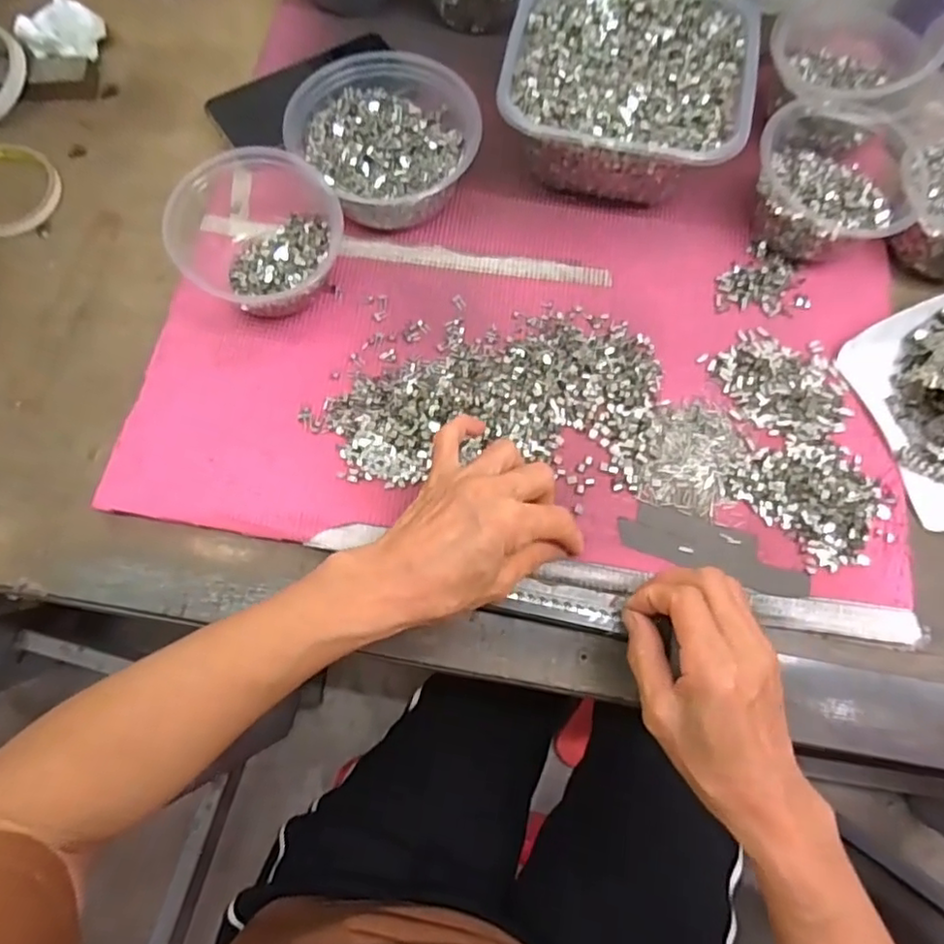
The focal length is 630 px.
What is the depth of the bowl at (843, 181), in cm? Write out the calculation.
Opposite edges: (753, 215), (915, 215)
Actual span: about 11.9 cm
Apparent span = 915 - 753 = 162 px
Distance from the camera = focal length * actual span / apparent span = 630 * 11.9 / 162 = 46.3 cm
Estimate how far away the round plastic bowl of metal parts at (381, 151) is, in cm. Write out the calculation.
Opposite edges: (282, 138), (481, 138)
Actual span: about 14.9 cm
Apparent span = 481 - 282 = 199 px
Distance from the camera = focal length * actual span / apparent span = 630 * 14.9 / 199 = 47.2 cm
